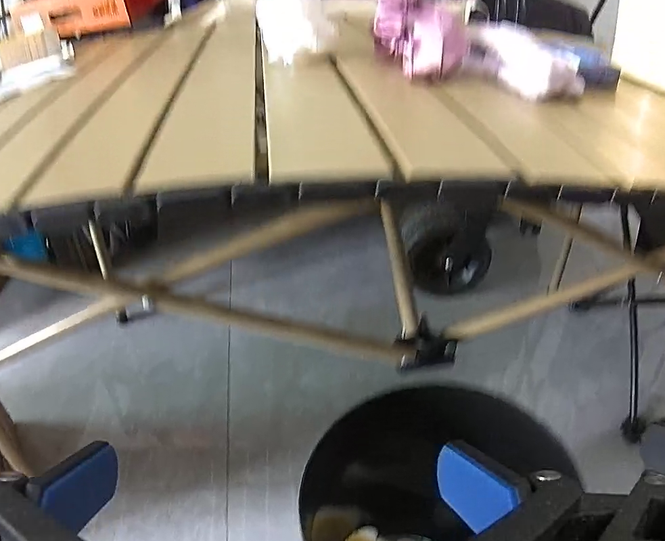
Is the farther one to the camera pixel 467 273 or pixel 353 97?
pixel 467 273

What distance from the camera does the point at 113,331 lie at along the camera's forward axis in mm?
861

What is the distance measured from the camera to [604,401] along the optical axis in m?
0.743

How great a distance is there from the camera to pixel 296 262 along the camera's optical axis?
1.035 metres

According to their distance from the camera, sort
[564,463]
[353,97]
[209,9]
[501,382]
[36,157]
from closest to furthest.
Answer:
[36,157]
[353,97]
[564,463]
[209,9]
[501,382]

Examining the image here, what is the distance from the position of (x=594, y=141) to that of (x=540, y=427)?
22.9 centimetres

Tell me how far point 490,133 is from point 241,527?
1.777 ft

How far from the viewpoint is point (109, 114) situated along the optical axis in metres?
0.308

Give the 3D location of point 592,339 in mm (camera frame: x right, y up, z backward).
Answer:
(496, -118, -862)

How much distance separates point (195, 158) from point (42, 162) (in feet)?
0.317

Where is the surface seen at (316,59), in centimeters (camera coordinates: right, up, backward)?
(-1.0, 18.0, -40.4)

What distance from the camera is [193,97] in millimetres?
328

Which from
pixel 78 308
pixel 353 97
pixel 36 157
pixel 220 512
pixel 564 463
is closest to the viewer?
pixel 36 157

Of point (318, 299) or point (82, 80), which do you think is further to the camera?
point (318, 299)

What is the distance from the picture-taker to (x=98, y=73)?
1.415 feet

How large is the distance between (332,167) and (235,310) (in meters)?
0.159

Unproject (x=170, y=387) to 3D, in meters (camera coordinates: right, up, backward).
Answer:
(-0.256, -0.185, -0.761)

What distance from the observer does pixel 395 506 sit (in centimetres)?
51.9

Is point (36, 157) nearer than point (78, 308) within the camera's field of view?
Yes

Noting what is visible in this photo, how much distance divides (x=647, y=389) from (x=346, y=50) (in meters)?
0.755

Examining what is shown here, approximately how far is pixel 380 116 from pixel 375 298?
2.221 feet

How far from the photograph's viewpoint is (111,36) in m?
0.652

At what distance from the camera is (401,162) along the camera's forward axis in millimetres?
232
